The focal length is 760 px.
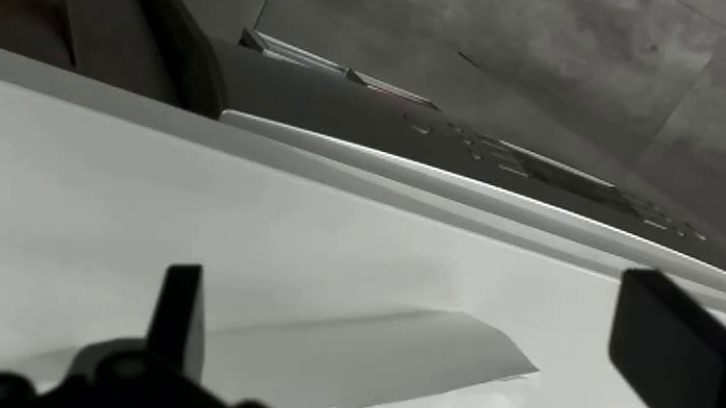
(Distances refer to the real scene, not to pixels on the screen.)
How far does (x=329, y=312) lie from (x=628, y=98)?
1279 mm

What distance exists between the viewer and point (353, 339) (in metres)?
0.44

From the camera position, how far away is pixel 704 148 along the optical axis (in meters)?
1.72

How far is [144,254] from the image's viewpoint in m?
0.38

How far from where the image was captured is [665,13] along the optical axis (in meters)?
1.50

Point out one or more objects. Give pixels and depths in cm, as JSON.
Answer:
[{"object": "paper towel", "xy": [382, 360], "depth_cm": 42.7}]

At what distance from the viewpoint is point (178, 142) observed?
35.3 cm

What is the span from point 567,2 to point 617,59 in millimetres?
176

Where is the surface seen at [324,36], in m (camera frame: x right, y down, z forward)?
(-0.067, -0.282, 1.297)

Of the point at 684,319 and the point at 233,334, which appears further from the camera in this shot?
the point at 233,334

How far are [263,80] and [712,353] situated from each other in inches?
14.07

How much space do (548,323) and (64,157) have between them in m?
0.33

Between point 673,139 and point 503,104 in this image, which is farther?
point 673,139

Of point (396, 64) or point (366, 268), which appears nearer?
point (366, 268)

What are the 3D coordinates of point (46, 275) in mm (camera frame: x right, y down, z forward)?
(-157, 36, 363)

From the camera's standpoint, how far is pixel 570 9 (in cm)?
143.0

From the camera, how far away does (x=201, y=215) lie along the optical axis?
37.9 centimetres

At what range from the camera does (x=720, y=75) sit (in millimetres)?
1620
